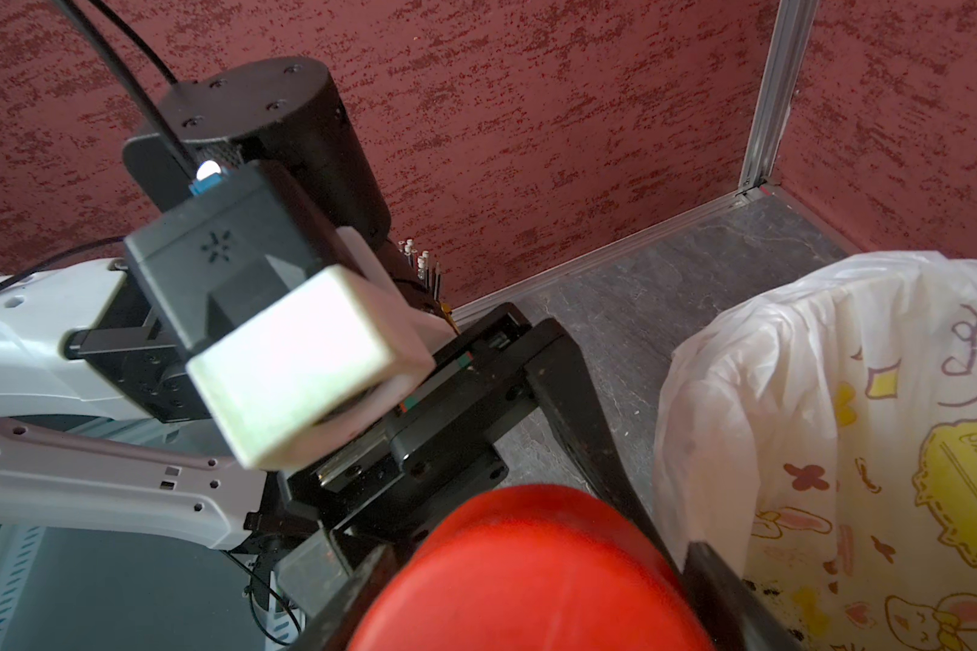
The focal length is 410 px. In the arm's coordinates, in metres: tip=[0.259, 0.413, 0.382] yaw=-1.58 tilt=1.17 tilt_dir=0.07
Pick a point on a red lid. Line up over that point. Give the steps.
Red lid: at (536, 613)
Going straight down, the gripper lands at: (537, 574)
Offset right in the picture ≈ 0.006 m
Offset up in the picture ≈ -0.012 m
Picture right, in the arm's axes = (cos(yaw), sin(yaw)) = (cos(-1.58), sin(-1.58)) = (-0.009, -1.000)
Picture up, in the arm's axes = (-sin(yaw), cos(yaw)) = (1.000, -0.009)
Move = offset right · picture right + offset up · picture up = 0.006 · (-0.009, -1.000) + (-0.012) · (1.000, -0.009) = (-0.012, -0.006) m
New position = tip + move = (0.259, 0.413) + (-0.012, -0.006) = (0.247, 0.407) m
Distance to move = √((-0.012)² + (-0.006)²) = 0.013 m
Already lined up (within 0.02 m)? 0.013 < 0.02, so yes
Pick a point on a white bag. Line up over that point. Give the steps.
White bag: at (891, 423)
Going straight down, the gripper lands at: (537, 574)
Offset right in the picture ≈ 0.171 m
Offset up in the picture ≈ 0.090 m
Picture right, in the arm's axes = (cos(yaw), sin(yaw)) = (cos(-1.58), sin(-1.58)) = (-0.009, -1.000)
Picture up, in the arm's axes = (-sin(yaw), cos(yaw)) = (1.000, -0.009)
Move = offset right · picture right + offset up · picture up = 0.171 · (-0.009, -1.000) + 0.090 · (1.000, -0.009) = (0.088, -0.172) m
New position = tip + move = (0.259, 0.413) + (0.088, -0.172) = (0.347, 0.241) m
Distance to move = √(0.088² + (-0.172)²) = 0.193 m
Already lined up (within 0.02 m)? 0.193 ≥ 0.02, so no
